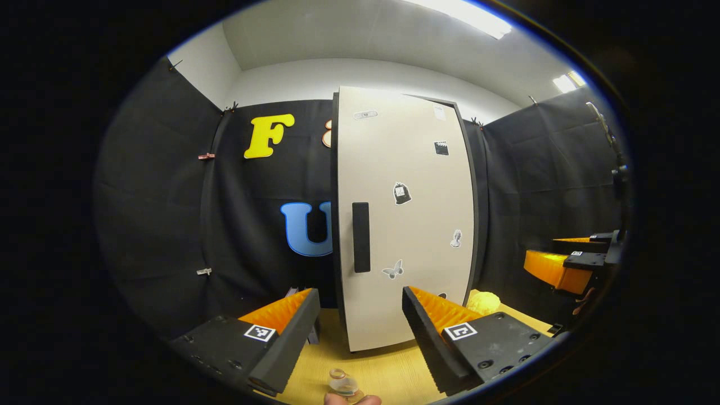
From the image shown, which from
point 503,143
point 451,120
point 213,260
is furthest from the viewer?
point 503,143

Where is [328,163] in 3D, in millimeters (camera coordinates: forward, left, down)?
(878, 153, -233)

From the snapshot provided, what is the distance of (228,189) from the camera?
0.773 meters

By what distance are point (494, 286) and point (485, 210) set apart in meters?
0.668

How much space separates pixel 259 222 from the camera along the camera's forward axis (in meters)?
0.806

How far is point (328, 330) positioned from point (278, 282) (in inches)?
15.09

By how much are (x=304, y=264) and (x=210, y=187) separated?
0.705 m

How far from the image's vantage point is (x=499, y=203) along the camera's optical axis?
3.096ft

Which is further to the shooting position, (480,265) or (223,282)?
(480,265)

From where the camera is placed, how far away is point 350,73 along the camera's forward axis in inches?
37.08

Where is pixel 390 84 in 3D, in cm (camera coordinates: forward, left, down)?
(96.9, -21.8, -94.7)

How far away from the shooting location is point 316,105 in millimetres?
903

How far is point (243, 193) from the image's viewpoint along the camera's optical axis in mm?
801

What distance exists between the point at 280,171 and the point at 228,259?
2.039 feet

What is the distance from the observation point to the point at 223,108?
2.615 feet

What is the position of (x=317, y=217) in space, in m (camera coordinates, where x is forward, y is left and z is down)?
(0.838, 0.198, 0.072)

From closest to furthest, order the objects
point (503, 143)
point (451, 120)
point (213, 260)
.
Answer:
point (451, 120) → point (213, 260) → point (503, 143)

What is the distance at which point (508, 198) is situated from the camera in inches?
36.23

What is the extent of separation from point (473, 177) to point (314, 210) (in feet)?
2.247

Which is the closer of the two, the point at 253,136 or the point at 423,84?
the point at 253,136

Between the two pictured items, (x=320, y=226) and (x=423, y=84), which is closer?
(x=320, y=226)

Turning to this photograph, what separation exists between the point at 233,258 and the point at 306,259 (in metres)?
0.426

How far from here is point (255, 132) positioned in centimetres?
82.4
